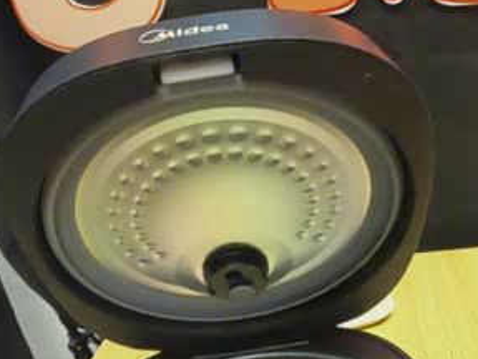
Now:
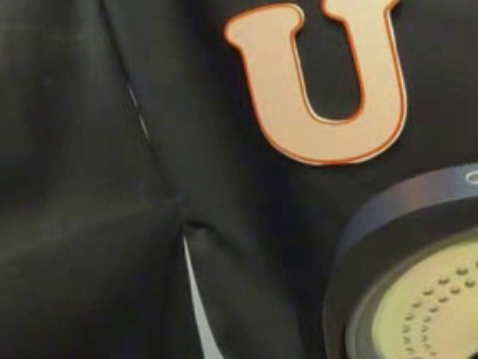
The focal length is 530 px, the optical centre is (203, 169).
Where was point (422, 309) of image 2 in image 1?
[128, 200]
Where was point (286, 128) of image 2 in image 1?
[42, 17]
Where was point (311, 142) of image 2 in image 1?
[67, 28]
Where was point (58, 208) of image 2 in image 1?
out of view
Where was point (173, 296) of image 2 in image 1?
out of view
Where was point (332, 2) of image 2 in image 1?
out of view
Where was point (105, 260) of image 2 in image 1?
out of view
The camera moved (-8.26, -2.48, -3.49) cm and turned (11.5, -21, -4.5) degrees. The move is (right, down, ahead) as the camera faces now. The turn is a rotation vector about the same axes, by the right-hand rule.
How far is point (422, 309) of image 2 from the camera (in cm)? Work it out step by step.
In image 1: (128, 200)
Lens distortion: too large to triangulate
Depth ≈ 31.6 cm
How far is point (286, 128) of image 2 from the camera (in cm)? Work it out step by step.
In image 1: (42, 17)
Lens distortion: too large to triangulate
Depth ≈ 92.9 cm
